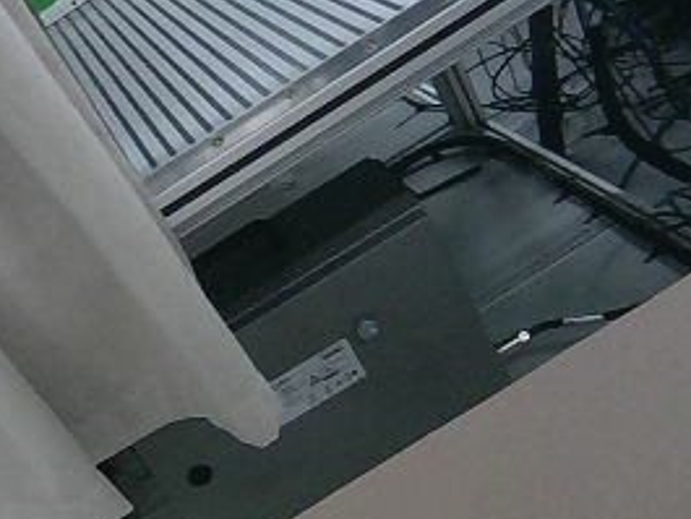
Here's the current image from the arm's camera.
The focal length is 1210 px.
Q: What's the distance from my viewpoint to the spot at pixel 384,470? Reply in plain English.
A: About 0.558 metres from the camera.
Q: What's the distance from my viewpoint to the spot at pixel 225,63? Reply in plain English.
A: About 1.232 metres from the camera.
Q: What's the distance from my viewpoint to the spot at pixel 277,168? Reply in plain English.
A: About 1.124 metres from the camera.
Q: What's the distance from my viewpoint to the spot at pixel 19,444? Reply in plain English.
A: About 1.034 metres from the camera.
